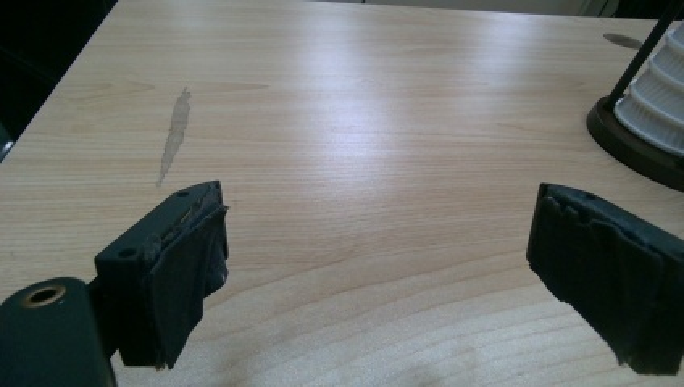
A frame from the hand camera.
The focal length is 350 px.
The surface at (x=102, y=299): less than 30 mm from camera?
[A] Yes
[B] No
B
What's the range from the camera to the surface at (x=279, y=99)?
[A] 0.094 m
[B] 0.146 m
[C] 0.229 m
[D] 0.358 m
C
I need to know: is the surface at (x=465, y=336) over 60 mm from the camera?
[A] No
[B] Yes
B
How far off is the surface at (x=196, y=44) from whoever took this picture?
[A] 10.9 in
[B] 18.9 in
A
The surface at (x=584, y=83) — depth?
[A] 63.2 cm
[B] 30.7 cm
B
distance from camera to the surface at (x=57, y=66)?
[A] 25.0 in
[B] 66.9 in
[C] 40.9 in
C
